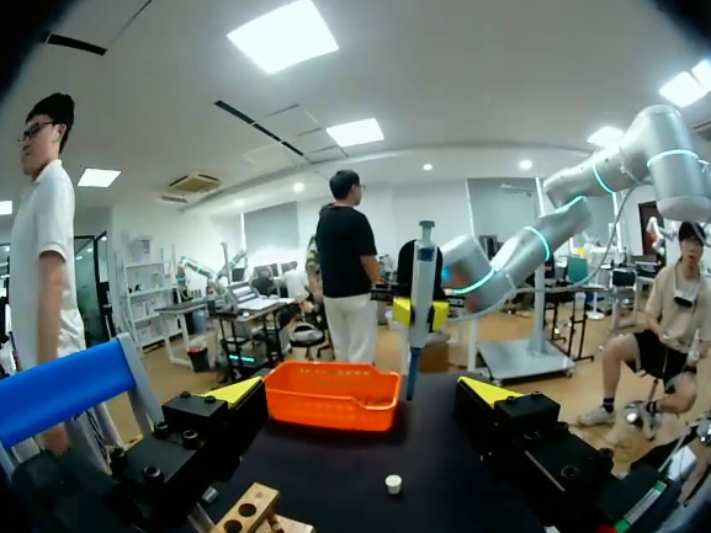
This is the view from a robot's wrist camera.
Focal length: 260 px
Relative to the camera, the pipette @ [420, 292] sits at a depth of 277 mm.
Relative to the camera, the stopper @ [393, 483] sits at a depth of 266 mm.
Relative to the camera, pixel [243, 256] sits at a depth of 3430 mm.
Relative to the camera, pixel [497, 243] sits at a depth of 4491 mm.
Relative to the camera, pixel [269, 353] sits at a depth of 2594 mm.
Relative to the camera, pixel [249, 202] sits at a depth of 5102 mm.
